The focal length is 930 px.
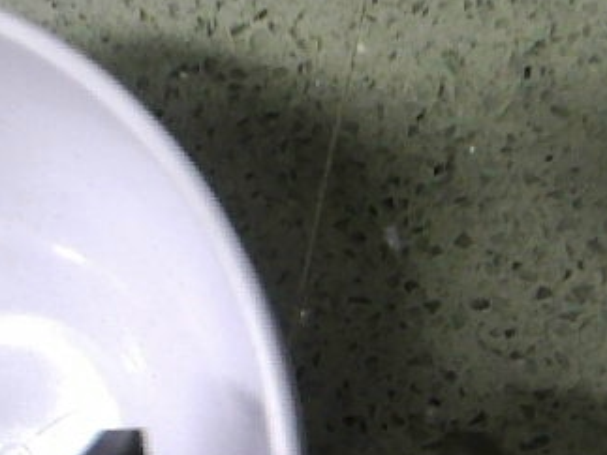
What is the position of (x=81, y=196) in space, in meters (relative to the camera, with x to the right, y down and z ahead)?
(-0.033, -0.005, 0.138)

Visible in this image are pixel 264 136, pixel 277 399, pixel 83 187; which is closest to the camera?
pixel 277 399

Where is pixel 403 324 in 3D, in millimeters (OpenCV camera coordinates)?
(16, 15, 145)

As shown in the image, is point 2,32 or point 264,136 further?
point 264,136

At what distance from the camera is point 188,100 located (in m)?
0.160

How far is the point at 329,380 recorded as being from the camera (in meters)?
0.146

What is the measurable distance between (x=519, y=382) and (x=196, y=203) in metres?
0.065

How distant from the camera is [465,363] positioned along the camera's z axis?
0.466ft

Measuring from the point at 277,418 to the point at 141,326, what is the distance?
0.055m

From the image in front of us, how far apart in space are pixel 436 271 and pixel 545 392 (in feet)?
0.080

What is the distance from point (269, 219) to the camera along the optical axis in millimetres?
153

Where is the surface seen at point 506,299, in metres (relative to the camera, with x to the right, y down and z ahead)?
(0.031, 0.011, 0.142)

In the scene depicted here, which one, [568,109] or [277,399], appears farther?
[568,109]

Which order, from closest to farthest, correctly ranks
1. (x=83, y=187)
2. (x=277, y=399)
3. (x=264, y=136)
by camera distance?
(x=277, y=399) → (x=83, y=187) → (x=264, y=136)

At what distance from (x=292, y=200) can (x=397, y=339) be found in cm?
2.9

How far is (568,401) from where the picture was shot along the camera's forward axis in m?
0.138

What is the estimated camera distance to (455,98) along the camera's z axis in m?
0.149

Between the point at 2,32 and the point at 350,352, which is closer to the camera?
the point at 2,32

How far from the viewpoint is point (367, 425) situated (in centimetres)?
14.4

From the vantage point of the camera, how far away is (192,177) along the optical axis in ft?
0.331

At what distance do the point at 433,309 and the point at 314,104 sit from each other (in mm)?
39

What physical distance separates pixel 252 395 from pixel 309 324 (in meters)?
0.036

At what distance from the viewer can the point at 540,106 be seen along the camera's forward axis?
0.146 metres
